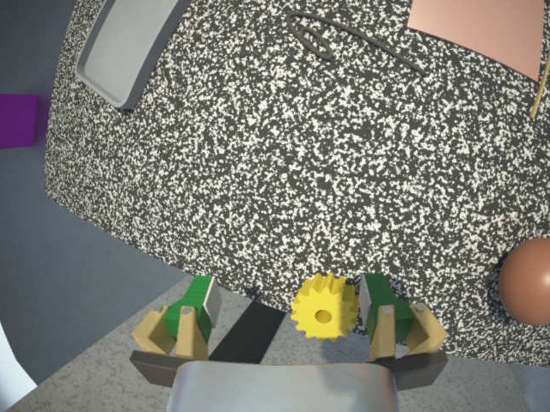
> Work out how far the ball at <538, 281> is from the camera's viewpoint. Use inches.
3.9
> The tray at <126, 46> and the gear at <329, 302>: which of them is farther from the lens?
tray
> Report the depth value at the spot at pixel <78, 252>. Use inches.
53.3
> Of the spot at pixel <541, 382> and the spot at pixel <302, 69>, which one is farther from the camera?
spot at pixel <541, 382>
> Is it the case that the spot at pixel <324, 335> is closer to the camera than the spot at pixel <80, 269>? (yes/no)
yes
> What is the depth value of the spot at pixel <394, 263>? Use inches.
6.8
